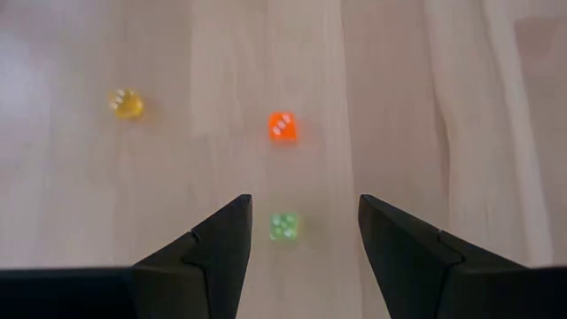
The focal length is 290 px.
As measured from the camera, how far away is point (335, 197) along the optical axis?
0.16 meters

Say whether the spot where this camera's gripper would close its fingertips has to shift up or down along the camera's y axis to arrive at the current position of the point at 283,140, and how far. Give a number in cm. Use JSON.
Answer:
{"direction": "up", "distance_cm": 2.8}

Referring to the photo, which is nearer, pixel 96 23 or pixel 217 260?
pixel 217 260

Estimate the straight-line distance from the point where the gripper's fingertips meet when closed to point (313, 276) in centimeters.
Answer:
6.2

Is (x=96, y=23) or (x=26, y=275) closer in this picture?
(x=26, y=275)

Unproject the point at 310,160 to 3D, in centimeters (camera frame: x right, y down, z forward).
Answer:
(1.6, 0.2, 16.2)

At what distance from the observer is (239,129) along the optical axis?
0.17 meters

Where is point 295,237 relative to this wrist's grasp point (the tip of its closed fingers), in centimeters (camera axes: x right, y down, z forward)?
(-0.3, 2.5, 4.7)

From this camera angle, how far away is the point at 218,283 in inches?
2.59

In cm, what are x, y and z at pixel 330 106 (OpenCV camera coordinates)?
(2.8, -2.9, 16.5)

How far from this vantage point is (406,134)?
158 millimetres

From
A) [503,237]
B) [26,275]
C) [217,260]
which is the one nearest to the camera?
[26,275]

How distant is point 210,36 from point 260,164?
8.8 centimetres

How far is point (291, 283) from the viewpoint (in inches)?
5.99

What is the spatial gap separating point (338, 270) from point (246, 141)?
0.285 feet

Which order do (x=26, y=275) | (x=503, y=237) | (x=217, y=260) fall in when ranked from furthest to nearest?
(x=503, y=237)
(x=217, y=260)
(x=26, y=275)

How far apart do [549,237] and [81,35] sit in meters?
0.30

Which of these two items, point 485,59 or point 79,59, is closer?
point 485,59

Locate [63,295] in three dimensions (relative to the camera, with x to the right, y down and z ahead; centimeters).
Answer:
(-2.7, 1.7, 3.5)

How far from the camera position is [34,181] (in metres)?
0.18

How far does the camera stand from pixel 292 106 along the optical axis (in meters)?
0.17

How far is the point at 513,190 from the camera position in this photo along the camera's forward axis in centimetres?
14.8

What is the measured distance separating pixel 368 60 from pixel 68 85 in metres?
0.19

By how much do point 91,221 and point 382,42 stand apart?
20.1cm

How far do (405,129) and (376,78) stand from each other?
34 mm

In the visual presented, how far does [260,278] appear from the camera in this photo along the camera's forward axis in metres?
0.15

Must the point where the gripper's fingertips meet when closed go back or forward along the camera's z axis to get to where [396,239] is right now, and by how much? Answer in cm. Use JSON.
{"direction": "back", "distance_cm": 2.9}
